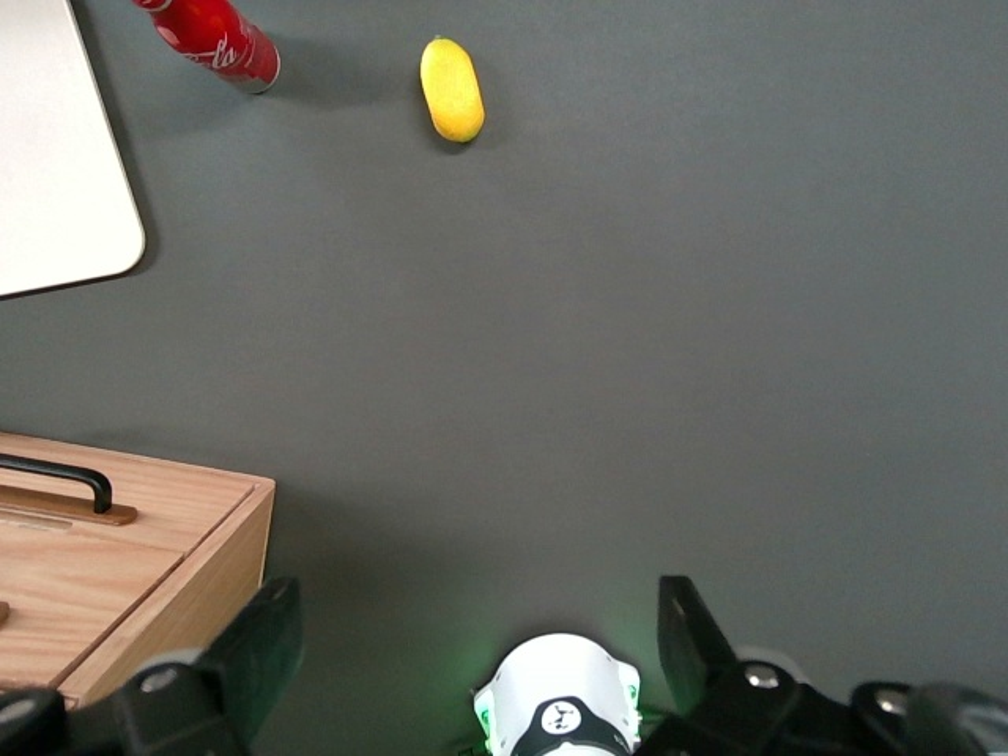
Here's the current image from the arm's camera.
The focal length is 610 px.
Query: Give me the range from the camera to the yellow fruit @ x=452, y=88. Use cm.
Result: The depth is 50.4 centimeters.
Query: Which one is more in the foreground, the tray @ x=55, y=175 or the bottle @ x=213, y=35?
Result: the bottle
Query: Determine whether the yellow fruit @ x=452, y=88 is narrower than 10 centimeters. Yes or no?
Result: Yes
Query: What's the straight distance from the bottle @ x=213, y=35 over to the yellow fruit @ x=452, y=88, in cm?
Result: Close to 18.0 centimeters.
